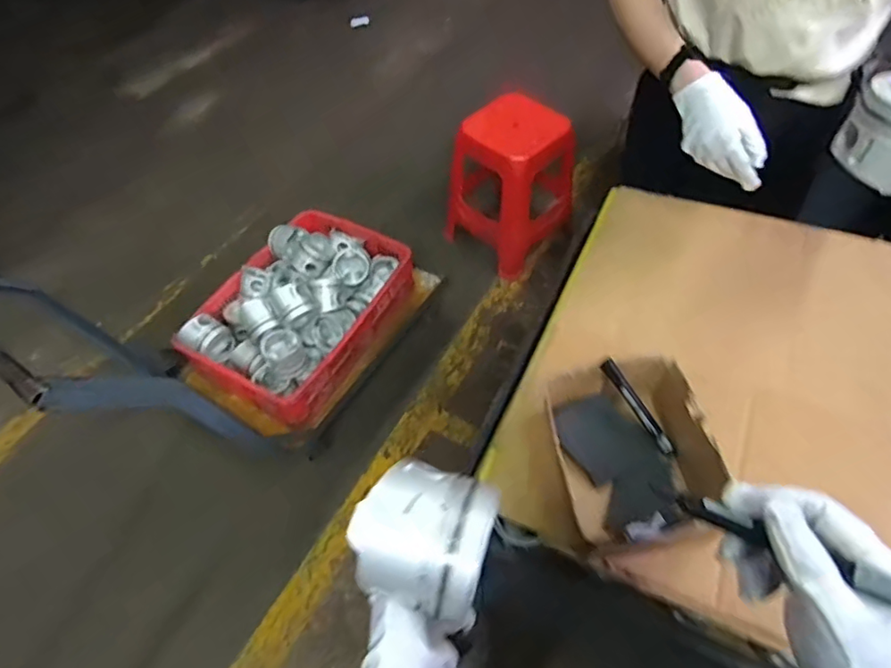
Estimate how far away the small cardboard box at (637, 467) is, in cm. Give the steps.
Endpoints: (610, 358), (666, 544)
Physical size ≈ 22.3 cm
Size in the image = sqrt((666 - 610)^2 + (544 - 358)^2) = 194 px
Focal length ≈ 560 px
Depth = focal length * physical size / size in the image = 560 * 22.3 / 194 = 64.4 cm
